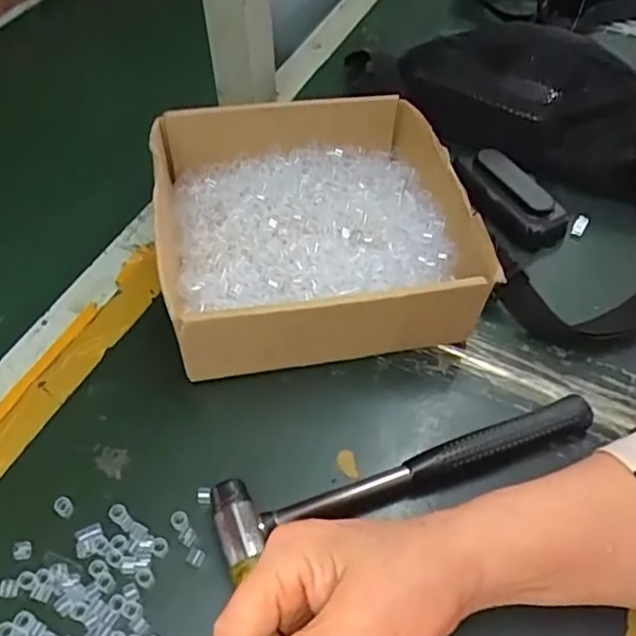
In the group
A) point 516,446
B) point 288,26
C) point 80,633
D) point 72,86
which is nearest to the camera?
point 80,633

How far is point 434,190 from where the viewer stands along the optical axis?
1.499 feet

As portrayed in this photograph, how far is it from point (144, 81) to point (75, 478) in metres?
0.438

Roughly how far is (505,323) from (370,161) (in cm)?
17.1

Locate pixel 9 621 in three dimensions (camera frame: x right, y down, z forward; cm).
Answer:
(-15.7, 15.5, 30.9)

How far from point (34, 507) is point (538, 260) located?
1.254 ft

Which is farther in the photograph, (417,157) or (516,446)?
(417,157)

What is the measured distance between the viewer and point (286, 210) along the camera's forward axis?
461 mm

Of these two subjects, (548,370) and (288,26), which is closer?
(548,370)

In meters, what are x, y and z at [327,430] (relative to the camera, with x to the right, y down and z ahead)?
(0.006, 0.071, 0.383)

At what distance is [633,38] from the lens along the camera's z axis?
2.150ft

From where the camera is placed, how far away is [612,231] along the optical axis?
49.5 cm

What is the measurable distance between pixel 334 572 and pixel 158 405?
18.4 centimetres

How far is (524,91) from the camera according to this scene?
51.0cm

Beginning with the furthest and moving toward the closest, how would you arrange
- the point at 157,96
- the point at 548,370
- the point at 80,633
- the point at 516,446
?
the point at 157,96
the point at 548,370
the point at 516,446
the point at 80,633

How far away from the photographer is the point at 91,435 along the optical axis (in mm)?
375

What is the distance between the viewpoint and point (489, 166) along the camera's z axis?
491 millimetres

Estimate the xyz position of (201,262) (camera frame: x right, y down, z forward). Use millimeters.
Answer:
(-83, -39, 431)

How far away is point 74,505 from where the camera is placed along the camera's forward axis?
0.349 m

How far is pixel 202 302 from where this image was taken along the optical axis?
1.310 feet

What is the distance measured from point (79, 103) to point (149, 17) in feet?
0.509

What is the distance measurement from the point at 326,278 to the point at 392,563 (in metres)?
0.207

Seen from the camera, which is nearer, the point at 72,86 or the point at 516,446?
the point at 516,446
